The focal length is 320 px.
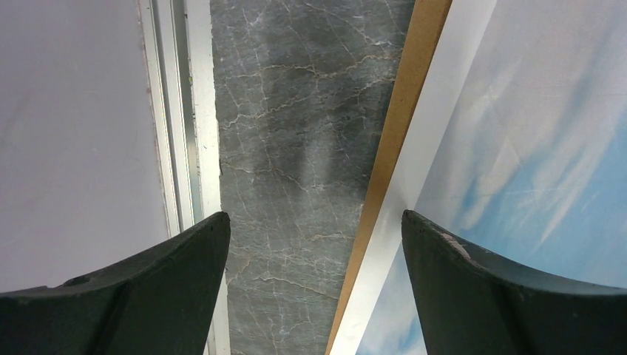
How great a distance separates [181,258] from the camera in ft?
0.315

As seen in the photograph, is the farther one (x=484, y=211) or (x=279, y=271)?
(x=279, y=271)

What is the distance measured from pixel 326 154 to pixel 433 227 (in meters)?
0.062

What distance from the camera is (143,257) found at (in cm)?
9.4

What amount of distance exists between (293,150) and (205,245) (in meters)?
0.066

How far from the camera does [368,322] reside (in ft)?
0.609

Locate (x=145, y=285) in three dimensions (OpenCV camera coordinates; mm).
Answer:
(-41, 25, 76)

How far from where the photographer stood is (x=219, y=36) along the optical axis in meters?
0.151

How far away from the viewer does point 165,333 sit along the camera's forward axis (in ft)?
0.281

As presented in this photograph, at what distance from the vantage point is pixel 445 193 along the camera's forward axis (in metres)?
0.145

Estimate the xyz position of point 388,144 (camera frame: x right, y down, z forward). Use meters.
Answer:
(0.032, -0.015, 0.144)

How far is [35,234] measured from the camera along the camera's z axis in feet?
0.569

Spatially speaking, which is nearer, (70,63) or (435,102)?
(435,102)

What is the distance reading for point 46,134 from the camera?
0.559 ft

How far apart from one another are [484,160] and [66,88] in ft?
0.718

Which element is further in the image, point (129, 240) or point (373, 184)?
point (129, 240)

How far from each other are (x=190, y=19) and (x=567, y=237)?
210 mm

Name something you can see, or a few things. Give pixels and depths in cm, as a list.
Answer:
- brown fibreboard backing sheet (403, 103): 13.5 cm
